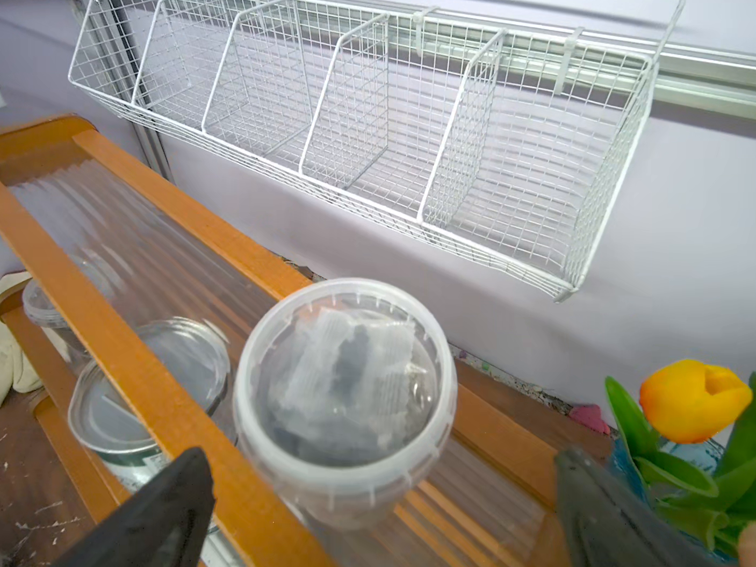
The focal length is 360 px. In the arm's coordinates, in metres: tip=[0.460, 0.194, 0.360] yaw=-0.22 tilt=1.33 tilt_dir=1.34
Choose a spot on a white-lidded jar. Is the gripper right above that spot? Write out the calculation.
White-lidded jar: at (346, 371)
Where the gripper would land: (381, 471)
Offset right in the picture ≈ -0.011 m
Offset up in the picture ≈ 0.025 m
Picture right, in the arm's axes = (cos(yaw), sin(yaw)) = (cos(-0.22), sin(-0.22)) = (0.976, -0.218)
Picture up, in the arm's axes = (-sin(yaw), cos(yaw)) = (0.218, 0.976)
Move = offset right × picture right + offset up × picture up = -0.011 × (0.976, -0.218) + 0.025 × (0.218, 0.976) = (-0.005, 0.027) m
Target = tip + move = (0.460, 0.194) + (-0.005, 0.027) = (0.455, 0.221) m
Distance to move = √((-0.005)² + 0.027²) = 0.027 m
Lined up (within 0.02 m)? 0.027 ≥ 0.02, so no
